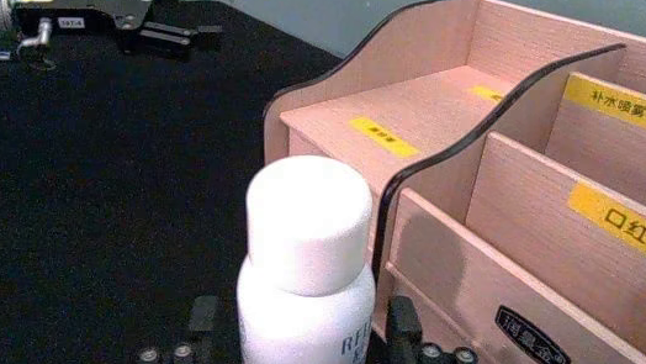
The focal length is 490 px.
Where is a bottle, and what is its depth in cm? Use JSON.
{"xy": [306, 281], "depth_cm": 13.9}
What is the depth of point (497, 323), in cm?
19.6
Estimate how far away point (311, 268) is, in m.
0.131
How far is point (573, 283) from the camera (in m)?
0.225
